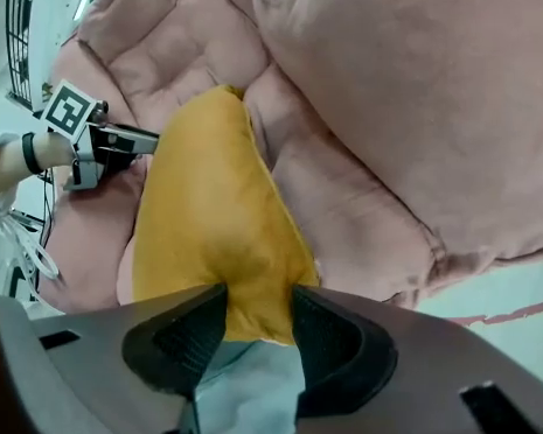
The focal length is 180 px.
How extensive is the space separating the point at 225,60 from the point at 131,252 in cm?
39.2

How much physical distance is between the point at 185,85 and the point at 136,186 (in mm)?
246

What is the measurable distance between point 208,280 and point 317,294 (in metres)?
0.07

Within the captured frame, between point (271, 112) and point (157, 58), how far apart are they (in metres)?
0.34

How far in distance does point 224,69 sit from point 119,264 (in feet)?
1.32

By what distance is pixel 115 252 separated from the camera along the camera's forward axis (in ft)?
0.76

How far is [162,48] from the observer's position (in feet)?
0.80

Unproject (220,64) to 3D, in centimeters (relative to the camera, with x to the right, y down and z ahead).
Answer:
(-9.8, -29.5, 26.2)

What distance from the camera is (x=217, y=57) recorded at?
0.26 meters

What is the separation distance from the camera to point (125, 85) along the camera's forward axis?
0.28 meters

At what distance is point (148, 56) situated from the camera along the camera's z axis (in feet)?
0.82

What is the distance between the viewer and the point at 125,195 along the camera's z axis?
283 millimetres

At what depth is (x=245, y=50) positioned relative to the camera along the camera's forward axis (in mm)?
241

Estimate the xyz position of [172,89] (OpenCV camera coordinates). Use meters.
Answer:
(-0.227, -0.291, 0.308)

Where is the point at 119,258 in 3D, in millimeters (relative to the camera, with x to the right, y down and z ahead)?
(-250, 74, 234)

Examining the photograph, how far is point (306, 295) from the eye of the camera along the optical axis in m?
0.09

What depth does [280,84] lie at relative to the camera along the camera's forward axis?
205 mm
